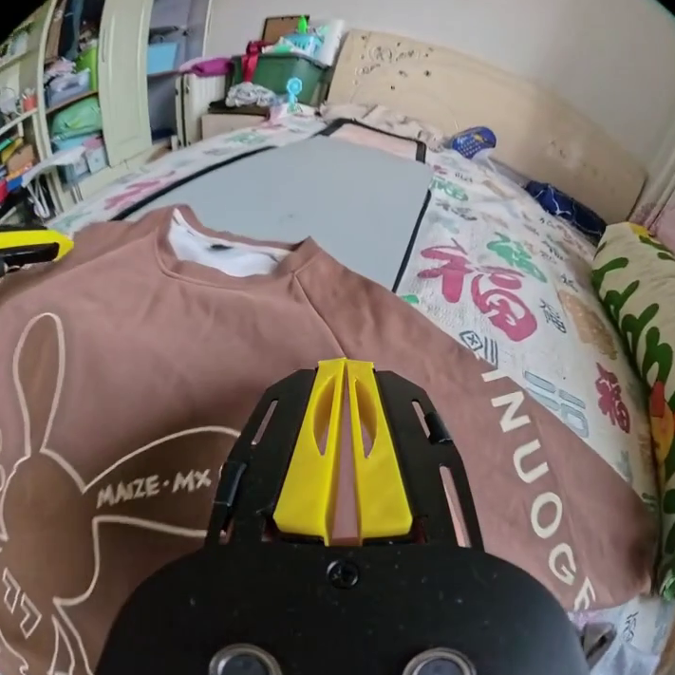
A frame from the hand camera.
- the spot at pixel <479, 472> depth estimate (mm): 305
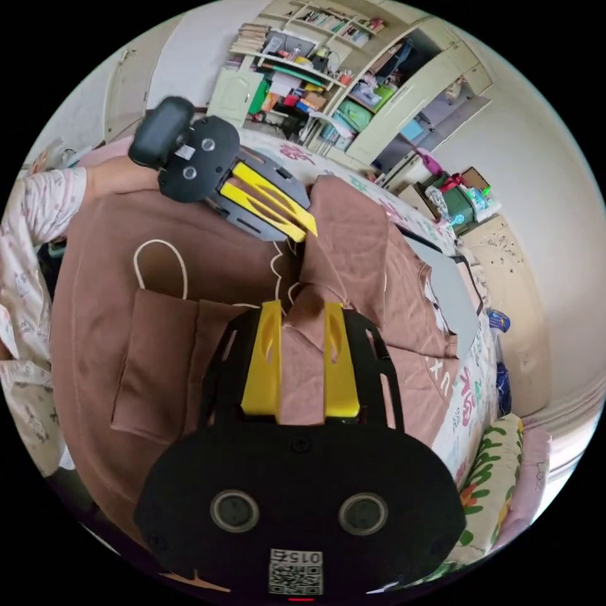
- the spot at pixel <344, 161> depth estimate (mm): 2808
